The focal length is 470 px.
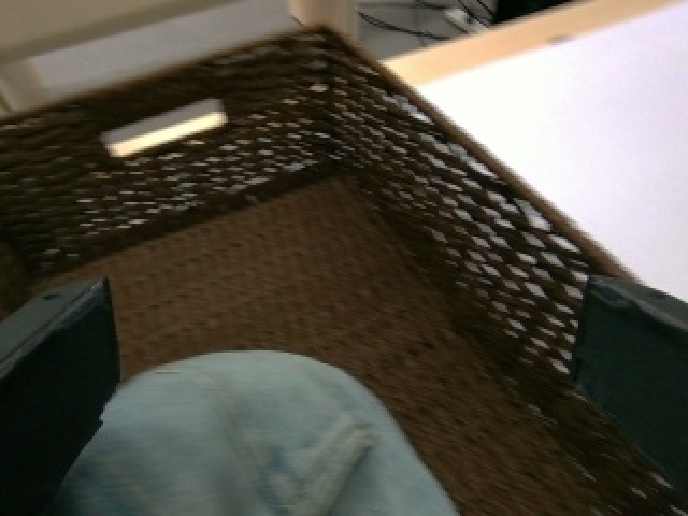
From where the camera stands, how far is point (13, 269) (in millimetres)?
291

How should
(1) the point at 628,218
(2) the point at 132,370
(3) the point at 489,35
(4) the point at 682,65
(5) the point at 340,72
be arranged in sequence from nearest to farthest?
(2) the point at 132,370, (5) the point at 340,72, (1) the point at 628,218, (4) the point at 682,65, (3) the point at 489,35

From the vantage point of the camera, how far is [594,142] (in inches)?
16.40

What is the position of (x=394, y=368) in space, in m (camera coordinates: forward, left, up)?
(0.273, -0.029, -0.064)

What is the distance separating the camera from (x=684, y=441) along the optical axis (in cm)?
7.3

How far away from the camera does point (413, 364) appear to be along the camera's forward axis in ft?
0.901

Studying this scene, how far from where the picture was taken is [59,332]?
0.224 feet

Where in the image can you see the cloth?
[250, 441]

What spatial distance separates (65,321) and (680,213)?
407mm

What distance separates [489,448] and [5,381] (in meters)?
0.236

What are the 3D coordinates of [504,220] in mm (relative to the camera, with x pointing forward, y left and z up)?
(222, -73, 17)

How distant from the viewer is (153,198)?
1.106 ft

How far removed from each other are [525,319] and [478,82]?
0.339m

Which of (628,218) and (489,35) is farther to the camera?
(489,35)

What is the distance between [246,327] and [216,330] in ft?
0.064

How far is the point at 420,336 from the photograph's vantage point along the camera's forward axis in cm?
28.6

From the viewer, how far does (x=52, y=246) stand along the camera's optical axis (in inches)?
12.58
